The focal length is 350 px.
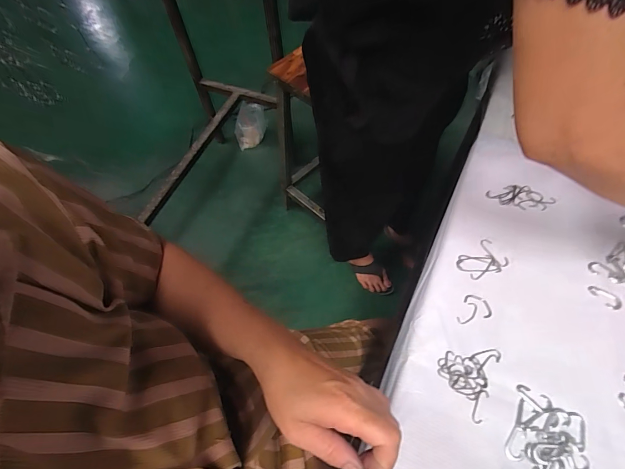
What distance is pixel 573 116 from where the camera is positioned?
0.891 feet

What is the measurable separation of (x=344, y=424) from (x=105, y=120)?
214.4 centimetres

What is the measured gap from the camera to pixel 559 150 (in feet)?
0.960

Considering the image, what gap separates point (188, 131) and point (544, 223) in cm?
171.2

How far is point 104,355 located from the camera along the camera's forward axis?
21.5 cm

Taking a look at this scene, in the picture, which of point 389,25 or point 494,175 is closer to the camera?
point 389,25

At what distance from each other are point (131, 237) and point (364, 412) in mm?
234

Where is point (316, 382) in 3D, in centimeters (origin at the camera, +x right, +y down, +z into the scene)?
(0.3, 11.3, 26.9)

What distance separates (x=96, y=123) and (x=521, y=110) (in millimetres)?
2143

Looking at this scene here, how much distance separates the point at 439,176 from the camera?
4.326ft

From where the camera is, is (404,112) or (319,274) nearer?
(404,112)

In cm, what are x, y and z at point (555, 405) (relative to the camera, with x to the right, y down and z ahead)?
(26.3, 18.5, 38.3)

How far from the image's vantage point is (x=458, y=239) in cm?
48.0

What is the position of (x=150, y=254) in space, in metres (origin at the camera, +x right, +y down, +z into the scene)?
(-0.150, 0.018, 0.329)

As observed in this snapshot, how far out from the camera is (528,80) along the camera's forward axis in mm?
270

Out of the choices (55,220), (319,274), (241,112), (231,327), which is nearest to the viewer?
(55,220)

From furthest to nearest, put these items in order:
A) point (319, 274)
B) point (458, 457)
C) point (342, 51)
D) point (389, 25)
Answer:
1. point (319, 274)
2. point (342, 51)
3. point (389, 25)
4. point (458, 457)

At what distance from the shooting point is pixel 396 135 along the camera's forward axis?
2.000ft

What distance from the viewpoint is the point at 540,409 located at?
15.03 inches

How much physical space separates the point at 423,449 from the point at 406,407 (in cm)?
4.2

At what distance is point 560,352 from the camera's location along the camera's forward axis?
41.0cm

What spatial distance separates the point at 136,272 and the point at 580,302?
1.645 feet

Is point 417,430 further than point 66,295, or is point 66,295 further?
point 417,430
